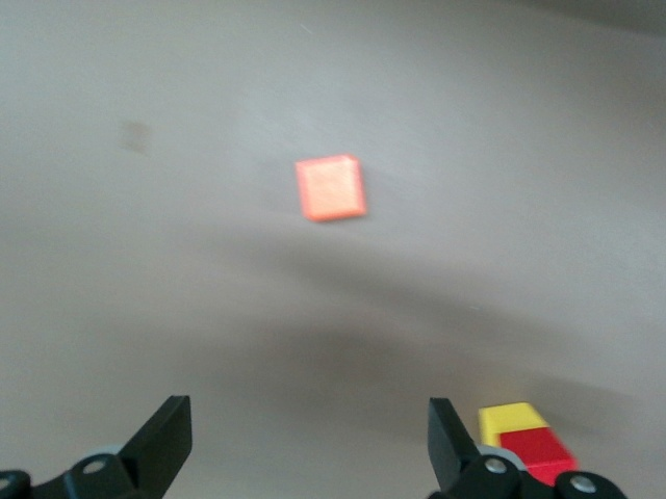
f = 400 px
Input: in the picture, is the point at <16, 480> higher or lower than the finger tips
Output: Lower.
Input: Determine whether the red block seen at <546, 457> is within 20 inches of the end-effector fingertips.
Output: Yep.
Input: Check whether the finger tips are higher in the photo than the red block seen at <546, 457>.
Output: Yep.
